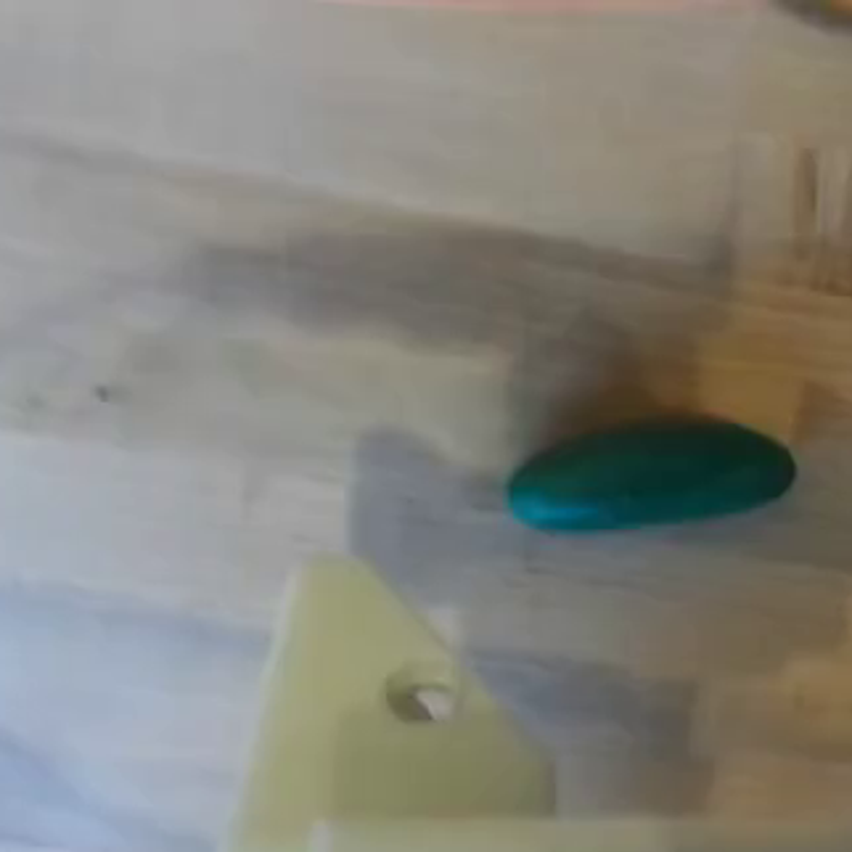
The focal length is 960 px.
> How far does the teal vegetable extend at its longest? Use a full sentence.
The physical length of the teal vegetable comes to roughly 3.5 inches.
> What gripper opening do I need for the teal vegetable? Use a full sentence.
The true width of the teal vegetable is 1.3 inches.
> Looking at this photo, what's the depth of the teal vegetable? Use a full sentence.
The camera sees the teal vegetable at a depth of 11.5 inches.
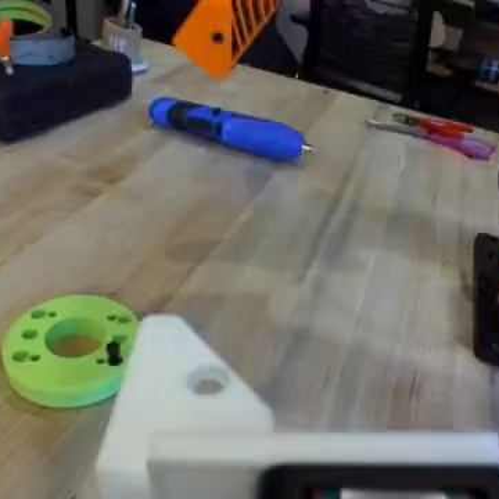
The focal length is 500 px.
> How far does the blue screwdriver extend at its longest? Use a full sentence.
The physical length of the blue screwdriver comes to roughly 8.5 inches.
> What gripper opening do I need for the blue screwdriver? Use a full sentence.
The true width of the blue screwdriver is 1.8 inches.
> Looking at this photo, what's the depth of the blue screwdriver? Use a full sentence.
The camera sees the blue screwdriver at a depth of 24.9 inches.
